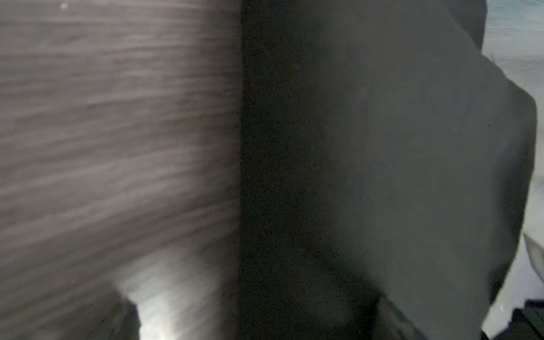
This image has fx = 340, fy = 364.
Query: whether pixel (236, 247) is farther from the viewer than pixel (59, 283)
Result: yes
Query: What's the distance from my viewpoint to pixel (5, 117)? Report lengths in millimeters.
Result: 74 mm
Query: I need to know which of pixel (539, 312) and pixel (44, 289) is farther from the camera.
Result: pixel (539, 312)
